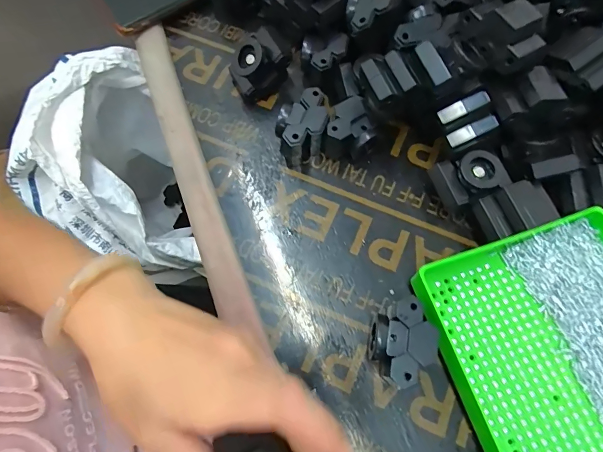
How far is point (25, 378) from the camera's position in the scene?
0.718ft

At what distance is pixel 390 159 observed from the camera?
34.1 centimetres

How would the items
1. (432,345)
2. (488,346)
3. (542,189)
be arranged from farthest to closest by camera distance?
(542,189), (488,346), (432,345)

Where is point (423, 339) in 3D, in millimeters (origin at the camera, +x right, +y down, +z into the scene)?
(80, 74, 250)

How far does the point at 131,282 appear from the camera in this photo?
9.30 inches

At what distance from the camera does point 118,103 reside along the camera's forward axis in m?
0.579

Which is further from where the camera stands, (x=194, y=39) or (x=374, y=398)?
(x=194, y=39)

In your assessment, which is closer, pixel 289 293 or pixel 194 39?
pixel 289 293

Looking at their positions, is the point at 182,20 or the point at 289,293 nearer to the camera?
the point at 289,293

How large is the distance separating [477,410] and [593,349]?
93 millimetres

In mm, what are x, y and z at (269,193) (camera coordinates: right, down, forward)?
(-28, -28, 331)

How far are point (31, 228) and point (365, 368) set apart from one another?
26.7 centimetres

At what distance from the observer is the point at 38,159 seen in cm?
43.8

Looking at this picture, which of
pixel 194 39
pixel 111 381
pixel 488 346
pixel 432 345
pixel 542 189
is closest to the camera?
pixel 111 381

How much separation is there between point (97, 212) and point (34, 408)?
0.270m

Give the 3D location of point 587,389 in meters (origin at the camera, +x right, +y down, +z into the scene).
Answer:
(0.197, 0.112, 0.263)

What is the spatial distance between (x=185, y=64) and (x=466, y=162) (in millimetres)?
278

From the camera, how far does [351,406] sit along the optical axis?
0.903 feet

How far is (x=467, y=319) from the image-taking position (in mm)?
283

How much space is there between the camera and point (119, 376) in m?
0.197

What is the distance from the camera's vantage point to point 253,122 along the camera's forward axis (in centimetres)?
35.6

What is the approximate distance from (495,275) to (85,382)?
12.02 inches

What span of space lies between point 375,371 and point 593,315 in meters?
0.160
